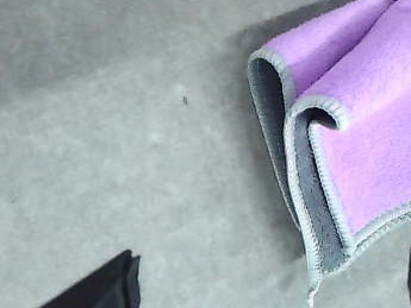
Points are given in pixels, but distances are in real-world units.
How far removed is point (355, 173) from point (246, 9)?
0.320 ft

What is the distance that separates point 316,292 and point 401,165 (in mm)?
82

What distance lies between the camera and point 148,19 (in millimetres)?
235

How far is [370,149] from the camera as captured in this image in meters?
0.273

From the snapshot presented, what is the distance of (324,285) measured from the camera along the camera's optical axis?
28.9cm

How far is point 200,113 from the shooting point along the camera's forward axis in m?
0.250

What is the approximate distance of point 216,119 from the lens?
25.3cm

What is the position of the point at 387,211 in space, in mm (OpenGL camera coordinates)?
(98, -31, -283)

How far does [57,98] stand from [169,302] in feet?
0.341

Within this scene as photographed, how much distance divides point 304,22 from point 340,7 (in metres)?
0.019

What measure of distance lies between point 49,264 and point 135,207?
0.132 feet

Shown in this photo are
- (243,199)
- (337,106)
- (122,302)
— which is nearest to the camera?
(122,302)

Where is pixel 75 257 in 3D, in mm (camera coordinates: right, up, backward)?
(-53, -43, -234)

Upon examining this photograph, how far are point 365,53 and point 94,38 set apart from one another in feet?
0.385

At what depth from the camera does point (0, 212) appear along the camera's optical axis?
0.221 m

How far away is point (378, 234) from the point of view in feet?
0.929

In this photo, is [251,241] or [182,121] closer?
[182,121]

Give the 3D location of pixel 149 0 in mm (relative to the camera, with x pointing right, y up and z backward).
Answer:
(-24, 66, -235)

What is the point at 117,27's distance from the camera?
0.757 feet

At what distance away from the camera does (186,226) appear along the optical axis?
253 mm

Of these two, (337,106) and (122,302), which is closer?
(122,302)

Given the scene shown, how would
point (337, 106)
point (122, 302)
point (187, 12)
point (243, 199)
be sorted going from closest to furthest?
point (122, 302), point (337, 106), point (187, 12), point (243, 199)

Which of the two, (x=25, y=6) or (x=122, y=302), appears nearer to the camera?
(x=122, y=302)
